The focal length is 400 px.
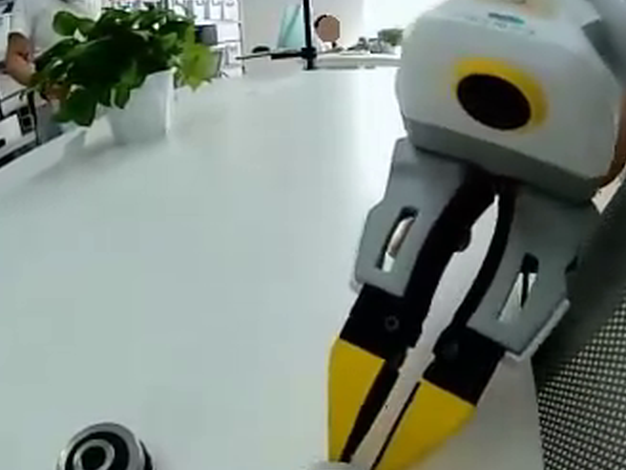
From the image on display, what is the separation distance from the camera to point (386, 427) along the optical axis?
6.12 inches

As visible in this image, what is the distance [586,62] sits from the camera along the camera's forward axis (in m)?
0.081

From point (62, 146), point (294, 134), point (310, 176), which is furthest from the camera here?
point (62, 146)

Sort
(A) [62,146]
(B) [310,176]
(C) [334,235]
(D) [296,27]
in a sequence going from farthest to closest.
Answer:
(D) [296,27]
(A) [62,146]
(B) [310,176]
(C) [334,235]

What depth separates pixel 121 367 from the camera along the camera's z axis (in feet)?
0.648

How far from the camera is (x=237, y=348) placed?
206 mm

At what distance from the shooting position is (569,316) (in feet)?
0.650

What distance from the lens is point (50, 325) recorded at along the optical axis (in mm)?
237

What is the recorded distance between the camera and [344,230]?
31.7cm

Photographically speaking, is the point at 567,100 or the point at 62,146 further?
the point at 62,146

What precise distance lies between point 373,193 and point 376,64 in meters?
2.791

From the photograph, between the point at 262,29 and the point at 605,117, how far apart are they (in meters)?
5.331

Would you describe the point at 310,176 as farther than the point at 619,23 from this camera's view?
Yes

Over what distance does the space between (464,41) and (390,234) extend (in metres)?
0.077

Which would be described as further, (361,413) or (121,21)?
(121,21)

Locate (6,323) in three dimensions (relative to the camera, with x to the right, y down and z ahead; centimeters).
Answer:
(-24.2, 5.3, 24.6)

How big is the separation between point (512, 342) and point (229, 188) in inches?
13.70

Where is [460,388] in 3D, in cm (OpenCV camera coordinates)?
(4.9, 5.0, 12.1)

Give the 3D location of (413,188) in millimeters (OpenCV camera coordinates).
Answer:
(37, -19, 150)

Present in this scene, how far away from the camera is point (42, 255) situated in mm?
341

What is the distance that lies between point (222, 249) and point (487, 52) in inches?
9.66

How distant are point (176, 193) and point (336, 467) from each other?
0.366 metres

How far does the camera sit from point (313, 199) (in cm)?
37.5
